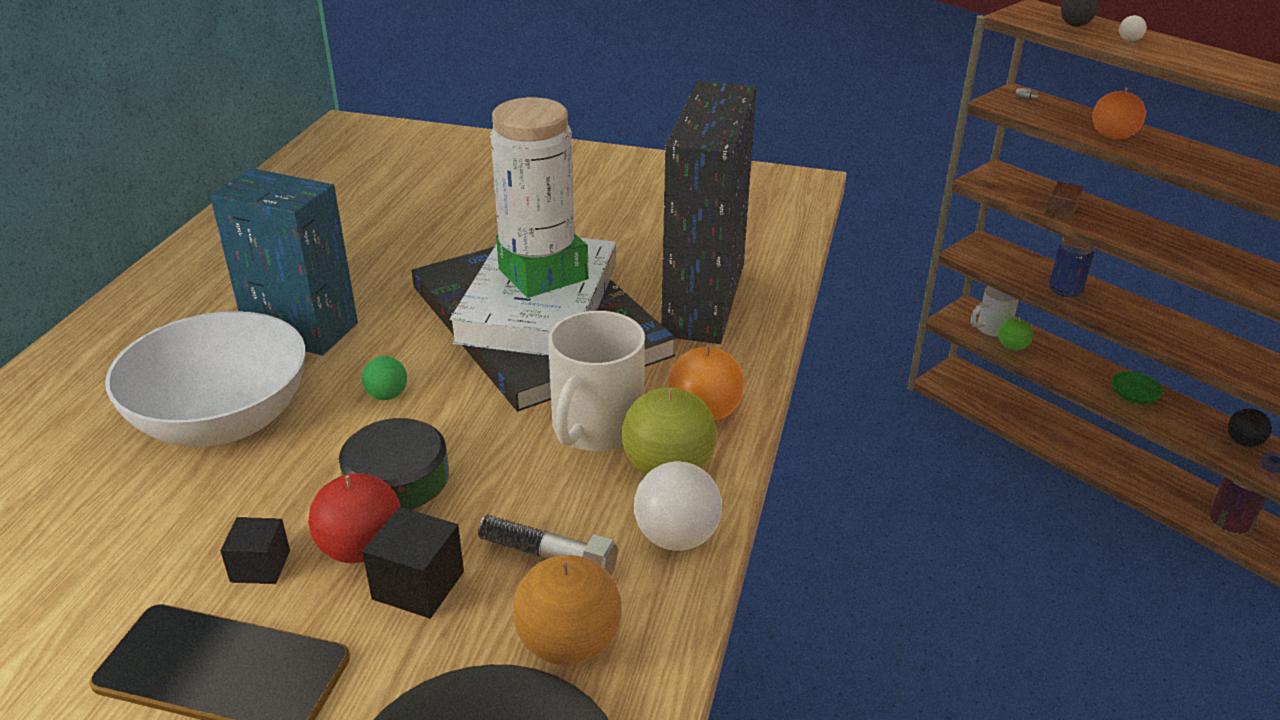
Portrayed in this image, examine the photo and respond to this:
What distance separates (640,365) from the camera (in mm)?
904

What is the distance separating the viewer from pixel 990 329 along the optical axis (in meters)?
2.16

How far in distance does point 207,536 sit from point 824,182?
0.83 meters

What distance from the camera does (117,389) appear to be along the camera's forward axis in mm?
916

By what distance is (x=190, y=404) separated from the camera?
968mm

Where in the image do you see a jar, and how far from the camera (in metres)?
(533,176), 0.961 metres

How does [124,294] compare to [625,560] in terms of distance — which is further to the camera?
[124,294]

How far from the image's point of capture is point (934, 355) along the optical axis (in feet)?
7.90

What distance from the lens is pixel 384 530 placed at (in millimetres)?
778

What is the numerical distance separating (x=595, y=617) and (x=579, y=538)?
0.14m

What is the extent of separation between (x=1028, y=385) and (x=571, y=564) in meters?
1.82

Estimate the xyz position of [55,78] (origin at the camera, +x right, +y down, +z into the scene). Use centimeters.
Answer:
(-55.1, -26.5, 102.5)

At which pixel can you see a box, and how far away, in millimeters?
[706, 209], 976 millimeters

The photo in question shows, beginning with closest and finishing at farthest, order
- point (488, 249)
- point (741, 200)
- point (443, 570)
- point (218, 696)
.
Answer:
point (218, 696)
point (443, 570)
point (741, 200)
point (488, 249)

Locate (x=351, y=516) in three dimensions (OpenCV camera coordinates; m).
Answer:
(-0.207, 0.112, 0.782)

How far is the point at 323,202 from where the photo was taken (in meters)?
0.98

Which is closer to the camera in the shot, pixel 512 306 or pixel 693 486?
pixel 693 486

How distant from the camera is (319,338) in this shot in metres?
1.02

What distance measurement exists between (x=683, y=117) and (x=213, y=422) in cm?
48.6
